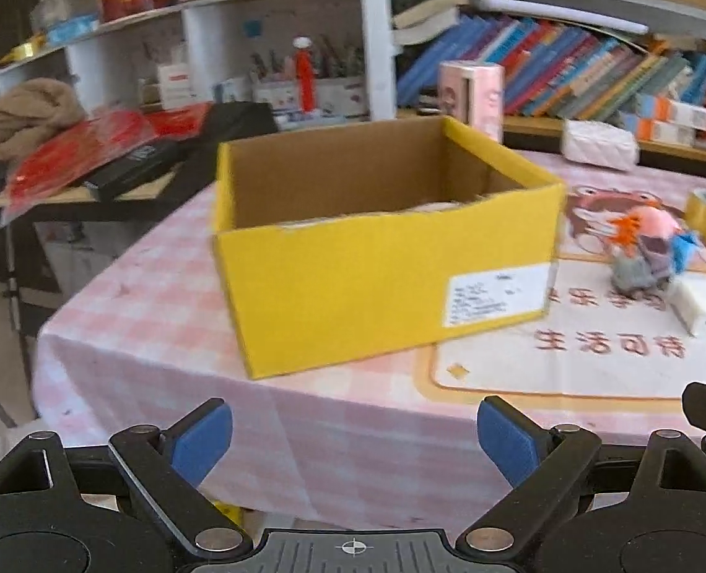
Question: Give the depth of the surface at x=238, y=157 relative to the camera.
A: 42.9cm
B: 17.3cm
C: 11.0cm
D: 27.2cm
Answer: A

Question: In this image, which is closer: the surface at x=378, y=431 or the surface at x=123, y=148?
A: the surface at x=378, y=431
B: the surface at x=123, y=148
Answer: A

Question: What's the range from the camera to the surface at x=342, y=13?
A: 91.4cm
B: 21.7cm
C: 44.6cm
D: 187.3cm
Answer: A

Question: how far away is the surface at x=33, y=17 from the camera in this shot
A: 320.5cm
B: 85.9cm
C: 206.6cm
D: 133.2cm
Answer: B

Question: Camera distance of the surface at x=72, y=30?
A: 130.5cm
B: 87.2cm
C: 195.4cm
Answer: B

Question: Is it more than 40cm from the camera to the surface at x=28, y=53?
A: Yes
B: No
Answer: A

